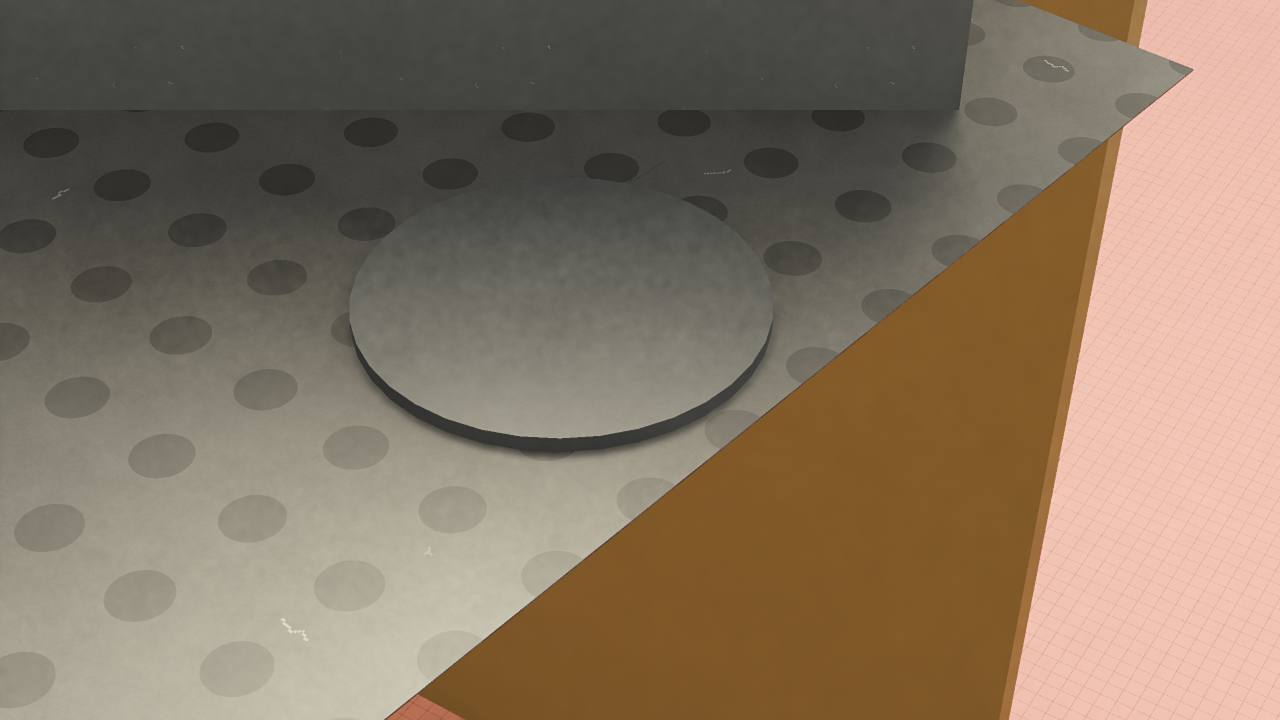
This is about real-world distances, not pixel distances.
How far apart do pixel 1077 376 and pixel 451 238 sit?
1.506 meters

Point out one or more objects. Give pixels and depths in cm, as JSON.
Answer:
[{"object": "coaster", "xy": [561, 314], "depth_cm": 47.5}]

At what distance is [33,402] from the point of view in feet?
1.491

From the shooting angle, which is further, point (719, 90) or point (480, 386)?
point (719, 90)

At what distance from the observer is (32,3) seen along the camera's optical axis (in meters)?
0.527

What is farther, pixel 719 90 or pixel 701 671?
pixel 701 671

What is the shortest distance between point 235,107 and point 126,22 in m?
0.037

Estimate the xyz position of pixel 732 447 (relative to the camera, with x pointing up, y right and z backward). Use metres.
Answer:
(-0.054, 0.057, -1.244)

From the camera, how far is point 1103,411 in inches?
74.41

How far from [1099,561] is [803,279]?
1309mm

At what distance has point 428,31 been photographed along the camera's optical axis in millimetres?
535

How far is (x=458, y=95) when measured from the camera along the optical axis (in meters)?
0.547

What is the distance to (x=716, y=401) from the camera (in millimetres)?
454

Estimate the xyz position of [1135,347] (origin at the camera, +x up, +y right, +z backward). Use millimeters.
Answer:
(12, 482, -1964)

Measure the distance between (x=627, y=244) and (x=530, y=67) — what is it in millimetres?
73

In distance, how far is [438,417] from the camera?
1.466 ft

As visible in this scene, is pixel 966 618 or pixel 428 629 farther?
pixel 966 618

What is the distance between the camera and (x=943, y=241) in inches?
19.91
